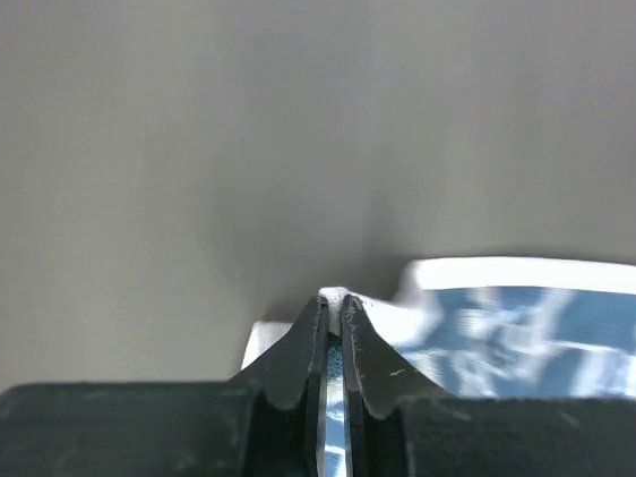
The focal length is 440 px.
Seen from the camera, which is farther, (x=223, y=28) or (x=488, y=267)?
(x=488, y=267)

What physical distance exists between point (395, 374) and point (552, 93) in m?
0.194

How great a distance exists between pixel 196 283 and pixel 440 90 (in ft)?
0.484

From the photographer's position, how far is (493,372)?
8.83 inches

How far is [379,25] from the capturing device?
202 mm

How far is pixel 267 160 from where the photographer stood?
205mm

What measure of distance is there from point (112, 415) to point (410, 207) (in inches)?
7.66

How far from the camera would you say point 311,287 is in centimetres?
21.6

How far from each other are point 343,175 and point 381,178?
0.062 ft

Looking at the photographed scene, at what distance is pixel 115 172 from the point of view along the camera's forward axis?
198mm

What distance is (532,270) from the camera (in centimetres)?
22.4

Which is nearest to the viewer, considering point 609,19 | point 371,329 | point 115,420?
point 115,420

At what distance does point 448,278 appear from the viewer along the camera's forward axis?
0.220 metres

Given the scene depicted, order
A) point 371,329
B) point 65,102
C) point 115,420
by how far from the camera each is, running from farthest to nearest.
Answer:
1. point 65,102
2. point 371,329
3. point 115,420

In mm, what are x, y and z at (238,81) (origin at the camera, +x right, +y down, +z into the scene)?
(-35, -70, 199)

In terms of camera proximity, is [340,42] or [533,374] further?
[533,374]

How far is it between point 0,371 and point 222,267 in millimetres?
112

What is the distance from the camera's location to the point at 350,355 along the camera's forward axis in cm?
10.1

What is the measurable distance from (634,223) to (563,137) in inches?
2.54

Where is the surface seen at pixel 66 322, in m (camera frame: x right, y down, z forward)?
(-0.116, 0.039, 0.205)

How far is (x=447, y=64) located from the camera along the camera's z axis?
0.682 ft

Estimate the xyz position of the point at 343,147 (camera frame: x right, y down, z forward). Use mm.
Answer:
(12, -42, 208)

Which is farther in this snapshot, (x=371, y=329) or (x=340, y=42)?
(x=340, y=42)
